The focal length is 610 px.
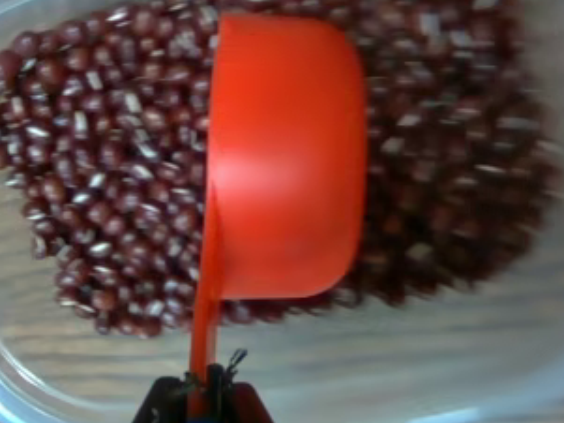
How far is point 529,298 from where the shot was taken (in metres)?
0.195

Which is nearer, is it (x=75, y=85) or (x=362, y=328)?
(x=75, y=85)

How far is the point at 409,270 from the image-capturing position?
15.7 cm

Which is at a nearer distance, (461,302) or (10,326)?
(461,302)

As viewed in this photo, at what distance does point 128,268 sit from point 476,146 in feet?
0.314

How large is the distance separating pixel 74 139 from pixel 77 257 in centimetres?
3.4

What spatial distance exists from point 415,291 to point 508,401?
74 mm

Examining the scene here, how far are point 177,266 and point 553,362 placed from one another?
0.122 meters

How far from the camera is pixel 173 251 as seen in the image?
164 millimetres

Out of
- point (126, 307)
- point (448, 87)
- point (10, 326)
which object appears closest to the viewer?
point (448, 87)

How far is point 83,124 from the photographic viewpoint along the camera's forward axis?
15.6cm

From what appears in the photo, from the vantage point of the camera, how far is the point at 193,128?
0.153m

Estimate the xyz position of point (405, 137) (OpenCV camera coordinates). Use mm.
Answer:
(30, -18, 151)

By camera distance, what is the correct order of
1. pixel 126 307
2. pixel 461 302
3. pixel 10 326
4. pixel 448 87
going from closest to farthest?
pixel 448 87 < pixel 126 307 < pixel 461 302 < pixel 10 326

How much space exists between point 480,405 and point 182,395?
0.490 feet

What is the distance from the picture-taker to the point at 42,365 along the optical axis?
224mm

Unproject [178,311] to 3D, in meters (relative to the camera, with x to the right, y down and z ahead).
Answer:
(-0.029, 0.028, 0.168)

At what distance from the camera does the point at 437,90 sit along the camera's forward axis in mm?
147

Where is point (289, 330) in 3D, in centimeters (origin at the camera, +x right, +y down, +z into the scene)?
(0.2, 4.0, 20.7)

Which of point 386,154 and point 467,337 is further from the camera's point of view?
point 467,337

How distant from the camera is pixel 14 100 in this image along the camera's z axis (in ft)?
0.508

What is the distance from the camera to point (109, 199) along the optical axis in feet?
0.532
